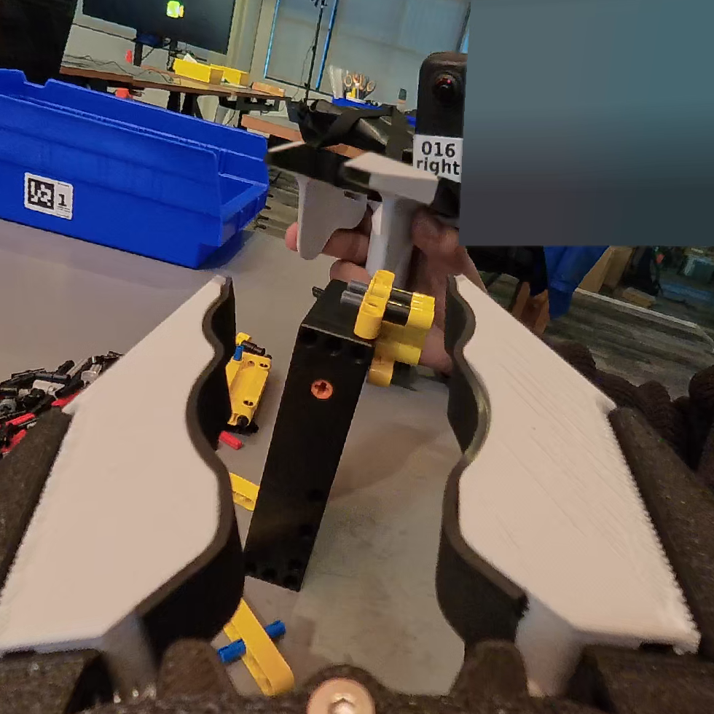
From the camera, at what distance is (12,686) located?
0.058m

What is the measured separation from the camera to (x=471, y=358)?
0.346 ft

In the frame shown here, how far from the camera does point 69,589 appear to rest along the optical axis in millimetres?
66

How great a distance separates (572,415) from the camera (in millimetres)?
93

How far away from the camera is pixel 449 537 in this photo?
75mm

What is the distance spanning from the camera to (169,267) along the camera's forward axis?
49.6 centimetres

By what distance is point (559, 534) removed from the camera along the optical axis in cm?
7.4

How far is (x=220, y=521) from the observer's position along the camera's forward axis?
0.244ft

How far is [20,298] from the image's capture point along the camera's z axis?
14.67 inches
